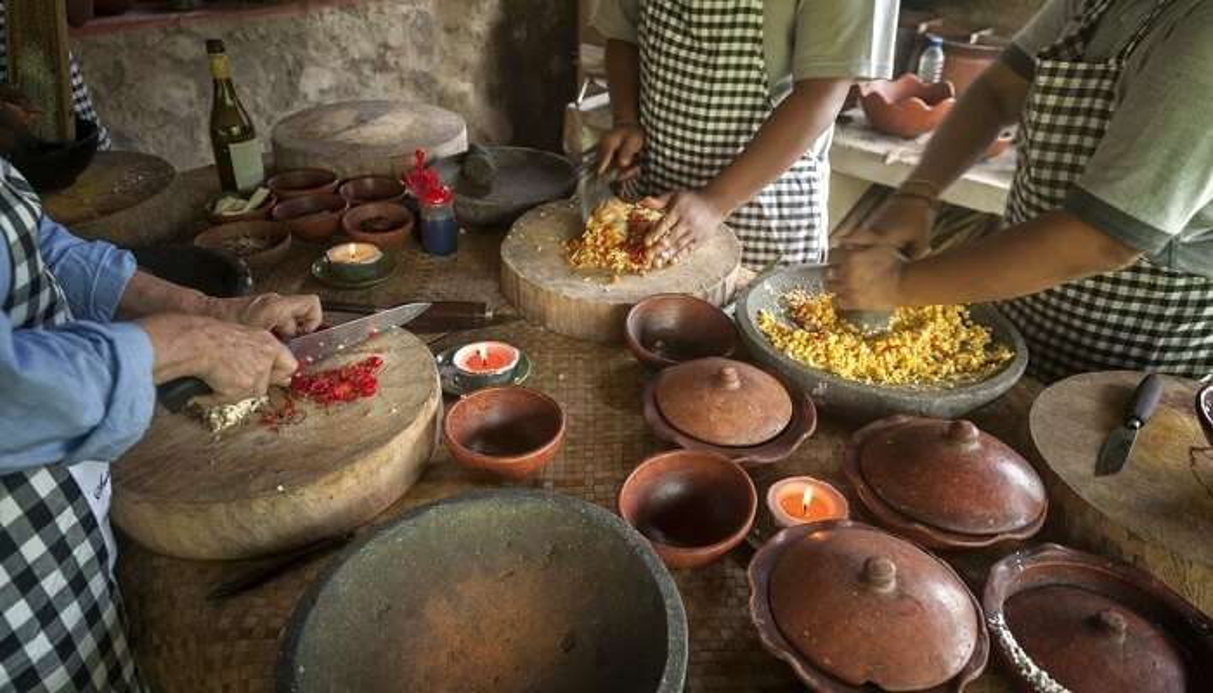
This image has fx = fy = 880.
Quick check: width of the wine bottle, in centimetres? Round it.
Somewhere near 8cm.
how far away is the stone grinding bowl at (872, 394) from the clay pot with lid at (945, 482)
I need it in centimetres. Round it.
It's about 18cm.
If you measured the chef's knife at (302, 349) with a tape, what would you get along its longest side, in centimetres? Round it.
Around 35cm, longest side.
